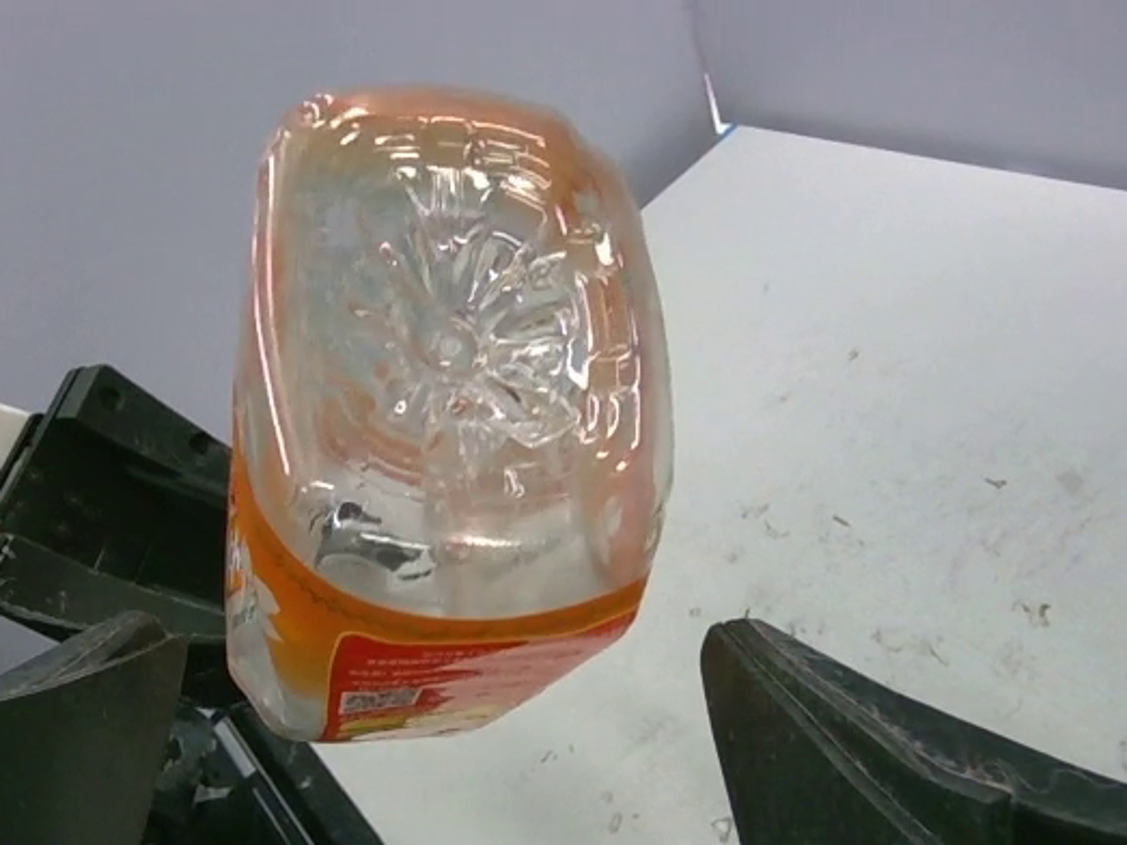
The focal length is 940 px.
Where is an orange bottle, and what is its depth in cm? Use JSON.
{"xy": [453, 473], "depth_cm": 13.5}
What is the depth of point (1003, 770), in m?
0.083
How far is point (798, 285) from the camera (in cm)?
75.4
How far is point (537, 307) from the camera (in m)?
0.143
